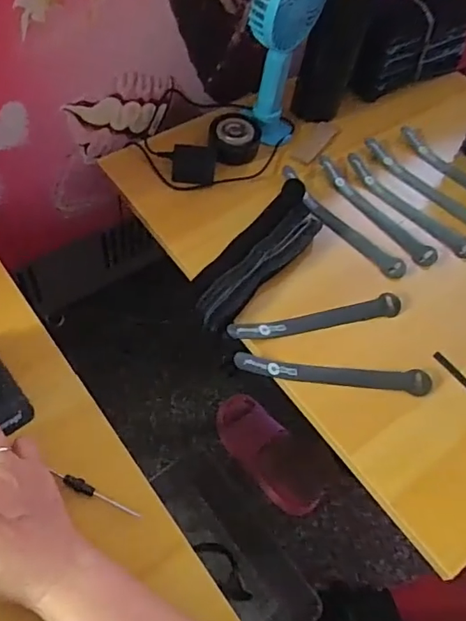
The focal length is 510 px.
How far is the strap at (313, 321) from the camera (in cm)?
54.4
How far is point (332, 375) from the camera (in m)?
0.50
